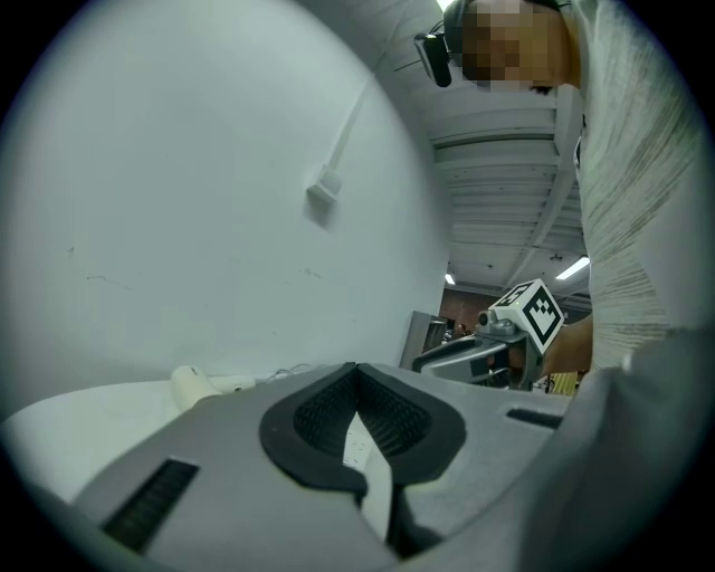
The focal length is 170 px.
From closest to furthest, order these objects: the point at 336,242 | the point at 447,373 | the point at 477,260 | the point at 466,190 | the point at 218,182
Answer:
1. the point at 447,373
2. the point at 218,182
3. the point at 336,242
4. the point at 466,190
5. the point at 477,260

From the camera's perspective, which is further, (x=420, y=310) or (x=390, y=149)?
(x=420, y=310)

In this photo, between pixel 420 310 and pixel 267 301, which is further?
pixel 420 310

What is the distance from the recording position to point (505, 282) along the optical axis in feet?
12.994

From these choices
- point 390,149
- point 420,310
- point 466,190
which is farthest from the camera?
point 466,190

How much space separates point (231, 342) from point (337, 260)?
0.399 metres

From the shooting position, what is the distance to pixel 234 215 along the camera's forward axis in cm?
31.2

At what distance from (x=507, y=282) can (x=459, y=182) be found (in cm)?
405.7

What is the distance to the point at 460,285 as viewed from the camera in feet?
15.483

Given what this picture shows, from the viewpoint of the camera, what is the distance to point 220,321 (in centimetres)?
31.9

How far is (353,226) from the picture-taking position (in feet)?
1.993

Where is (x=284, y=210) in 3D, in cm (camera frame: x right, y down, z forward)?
(-18.8, -19.3, 40.2)

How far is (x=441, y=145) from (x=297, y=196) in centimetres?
165.2

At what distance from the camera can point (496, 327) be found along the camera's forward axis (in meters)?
0.174

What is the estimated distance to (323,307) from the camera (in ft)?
1.814

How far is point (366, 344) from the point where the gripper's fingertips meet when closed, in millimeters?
723

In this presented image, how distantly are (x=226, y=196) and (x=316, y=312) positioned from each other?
1.329 feet

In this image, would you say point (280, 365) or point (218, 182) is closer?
point (218, 182)

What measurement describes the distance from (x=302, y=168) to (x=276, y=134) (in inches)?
4.60

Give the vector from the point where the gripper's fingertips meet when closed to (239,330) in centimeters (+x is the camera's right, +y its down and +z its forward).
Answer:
(-29.0, 5.8, 24.5)

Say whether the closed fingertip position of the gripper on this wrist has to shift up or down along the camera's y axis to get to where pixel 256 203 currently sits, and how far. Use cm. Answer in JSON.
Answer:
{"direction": "up", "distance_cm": 24.4}

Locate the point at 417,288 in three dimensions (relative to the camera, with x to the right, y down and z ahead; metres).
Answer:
(0.455, 0.034, 1.215)

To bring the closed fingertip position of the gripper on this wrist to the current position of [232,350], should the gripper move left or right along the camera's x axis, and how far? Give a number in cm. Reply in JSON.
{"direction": "left", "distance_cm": 30.8}

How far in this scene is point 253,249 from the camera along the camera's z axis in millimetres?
359

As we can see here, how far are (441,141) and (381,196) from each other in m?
1.224

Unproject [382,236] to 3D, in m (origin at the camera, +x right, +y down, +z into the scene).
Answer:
(0.123, -0.223, 0.761)

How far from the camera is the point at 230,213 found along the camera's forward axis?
30.6cm
